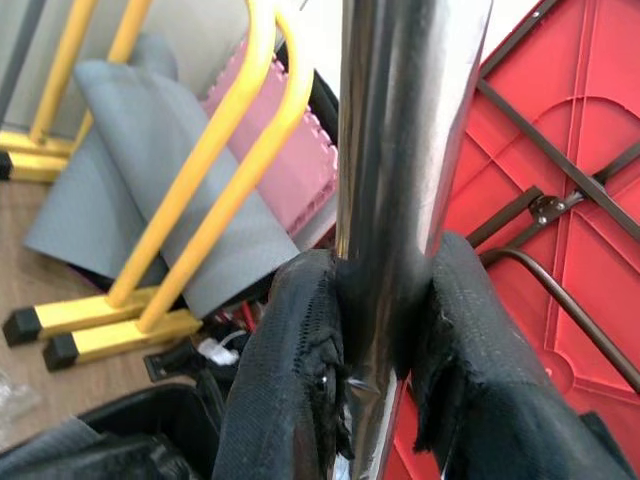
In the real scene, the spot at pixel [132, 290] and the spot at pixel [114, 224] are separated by 16 cm, point to point.
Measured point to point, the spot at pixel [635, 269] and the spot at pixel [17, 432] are 95 cm apart.
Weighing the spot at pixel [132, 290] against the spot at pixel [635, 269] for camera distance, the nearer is the spot at pixel [635, 269].
